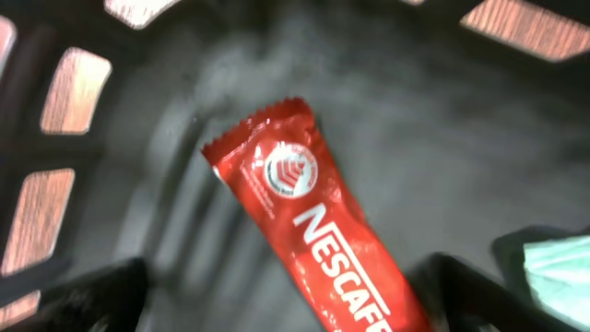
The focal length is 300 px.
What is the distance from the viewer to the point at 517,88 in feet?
0.285

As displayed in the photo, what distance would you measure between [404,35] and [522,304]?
0.235ft

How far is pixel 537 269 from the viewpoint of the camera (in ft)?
0.290

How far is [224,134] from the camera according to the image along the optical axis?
0.092 m

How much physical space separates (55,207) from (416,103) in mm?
102

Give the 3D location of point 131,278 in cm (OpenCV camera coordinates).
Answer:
(-4.6, 3.2, 8.3)

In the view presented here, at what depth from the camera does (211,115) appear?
0.303 feet

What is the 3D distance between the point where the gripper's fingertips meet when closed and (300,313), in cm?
1.8

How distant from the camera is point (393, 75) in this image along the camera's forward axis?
89 millimetres

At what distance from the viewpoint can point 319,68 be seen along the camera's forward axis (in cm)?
9.0

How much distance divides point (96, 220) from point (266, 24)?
0.253 feet

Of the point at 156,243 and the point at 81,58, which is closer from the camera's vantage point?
the point at 81,58

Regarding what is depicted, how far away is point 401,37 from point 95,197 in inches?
3.90

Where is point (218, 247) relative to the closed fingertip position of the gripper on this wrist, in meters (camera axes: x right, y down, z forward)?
(-0.025, -0.007, 0.004)

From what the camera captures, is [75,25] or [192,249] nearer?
[75,25]

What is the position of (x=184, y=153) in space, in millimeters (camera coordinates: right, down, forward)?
(-35, -4, 94)

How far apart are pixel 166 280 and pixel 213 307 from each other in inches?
0.72

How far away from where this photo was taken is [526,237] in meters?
0.097

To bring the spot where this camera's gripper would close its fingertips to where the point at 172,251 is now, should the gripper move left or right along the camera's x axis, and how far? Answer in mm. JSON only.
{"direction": "left", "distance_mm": 40}

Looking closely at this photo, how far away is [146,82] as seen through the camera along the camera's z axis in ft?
0.271

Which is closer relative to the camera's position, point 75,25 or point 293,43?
point 75,25

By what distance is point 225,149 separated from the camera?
0.090 m

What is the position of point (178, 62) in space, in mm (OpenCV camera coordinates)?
(-34, -30, 85)

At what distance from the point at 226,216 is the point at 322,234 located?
1.24 inches
